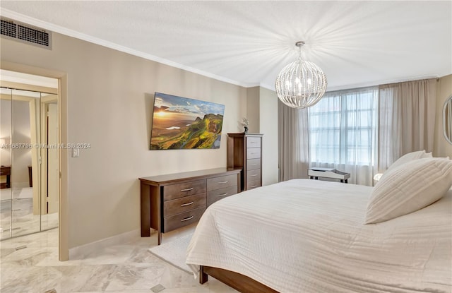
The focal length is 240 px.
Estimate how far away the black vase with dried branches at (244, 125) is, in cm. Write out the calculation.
Edge pixels: (244, 117), (244, 133)
Real size ≈ 31.6 cm
Size in pixels = 133 - 117 = 16 px
Distance from the camera = focal length · real size / size in pixels = 240 · 31.6 / 16 = 474.0 cm
